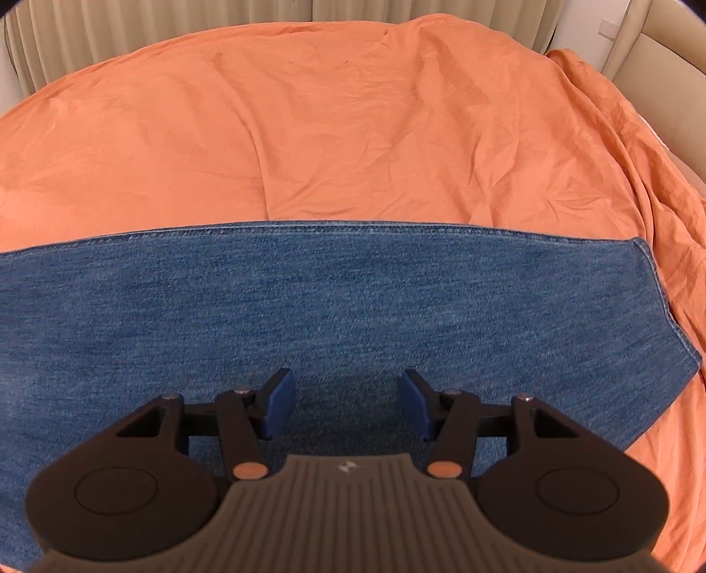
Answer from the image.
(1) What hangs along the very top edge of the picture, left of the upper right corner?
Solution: Pale, pleated curtains hang there.
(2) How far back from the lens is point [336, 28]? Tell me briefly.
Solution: Measured from the camera, point [336, 28] is 46.1 centimeters away.
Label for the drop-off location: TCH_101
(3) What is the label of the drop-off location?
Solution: The drop-off location is labelled TCH_101.
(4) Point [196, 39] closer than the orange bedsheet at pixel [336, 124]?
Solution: no
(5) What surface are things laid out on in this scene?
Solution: An orange cloth, like a bedsheet
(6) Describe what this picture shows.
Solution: A black two-fingered gripper is held over a piece of blue denim clothing spread on rumpled orange fabric, with pale curtains behind.
